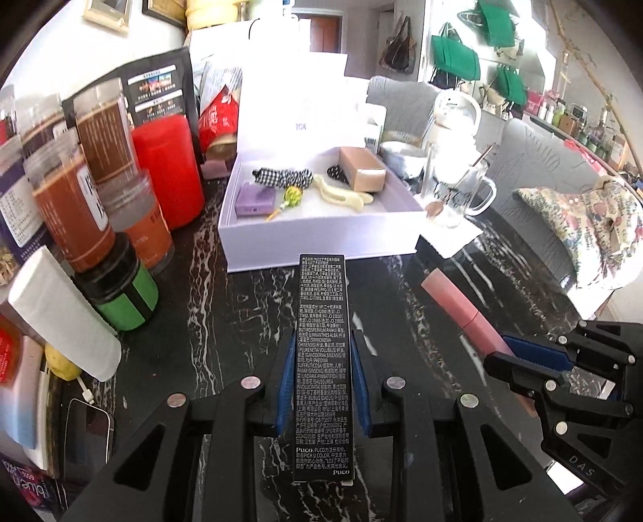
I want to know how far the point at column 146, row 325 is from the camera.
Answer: Close to 0.204 m.
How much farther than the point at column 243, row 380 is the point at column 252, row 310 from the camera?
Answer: Looks like 0.148 m.
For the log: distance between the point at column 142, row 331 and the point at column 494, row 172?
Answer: They're about 0.813 m apart.
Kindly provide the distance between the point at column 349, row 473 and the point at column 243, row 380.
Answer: Best guess: 0.063 m.
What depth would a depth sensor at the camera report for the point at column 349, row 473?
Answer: Looks like 0.080 m.
